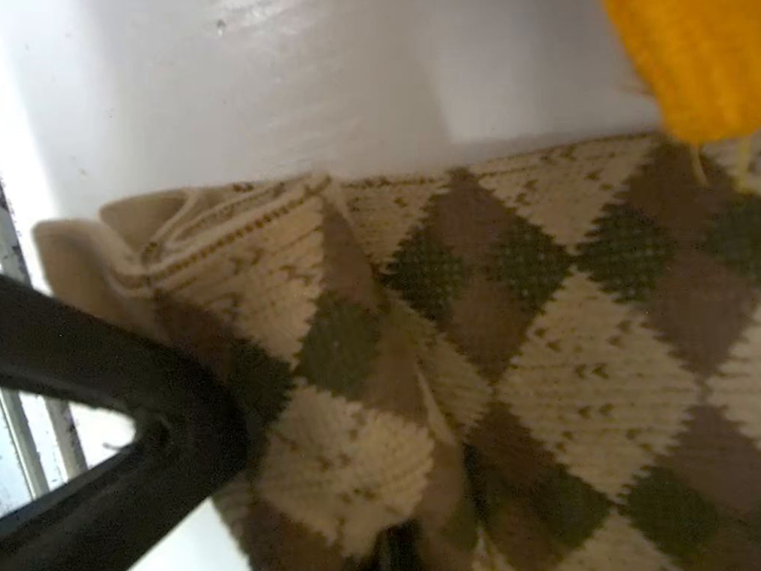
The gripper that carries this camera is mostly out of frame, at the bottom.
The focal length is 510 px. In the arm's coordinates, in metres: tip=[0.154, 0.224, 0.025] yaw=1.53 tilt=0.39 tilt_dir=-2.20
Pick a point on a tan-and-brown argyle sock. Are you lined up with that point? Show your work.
Tan-and-brown argyle sock: pixel (612, 328)
Going straight down, the gripper lands at: (359, 471)
Error right in the picture ≈ 0.044 m
Error up in the picture ≈ 0.042 m
Picture right, in the arm's axes = (cos(yaw), sin(yaw)) = (cos(1.53), sin(1.53)) = (0.041, 0.999)
Picture up, in the arm's axes = (-sin(yaw), cos(yaw)) = (-0.999, 0.041)
Move = error right · picture right + error up · picture up = 0.044 · (0.041, 0.999) + 0.042 · (-0.999, 0.041) = (-0.040, 0.046) m
Target = tip + move = (0.154, 0.224) + (-0.040, 0.046) = (0.114, 0.270) m
Distance to move = √((-0.040)² + 0.046²) = 0.061 m
Lined up (within 0.02 m)? 0.061 ≥ 0.02, so no
